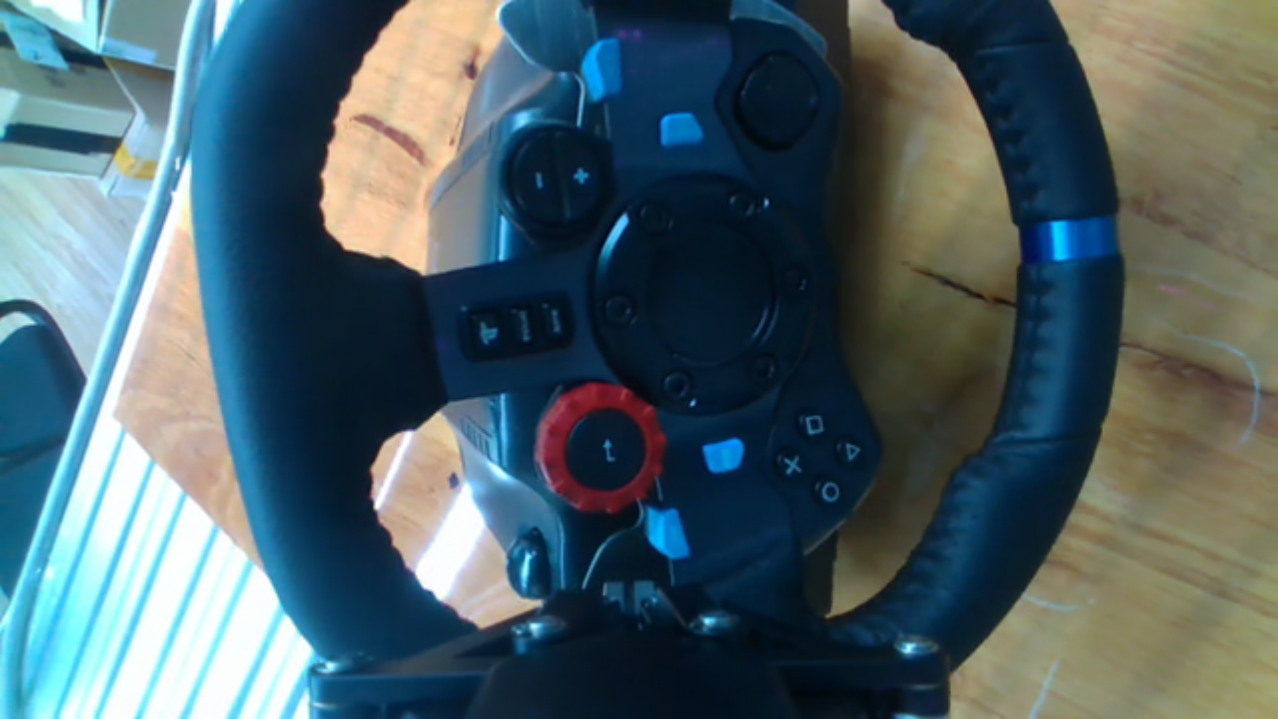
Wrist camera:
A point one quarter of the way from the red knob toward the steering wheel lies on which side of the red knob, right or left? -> Left.
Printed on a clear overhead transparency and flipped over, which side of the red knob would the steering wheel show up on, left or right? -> Right.
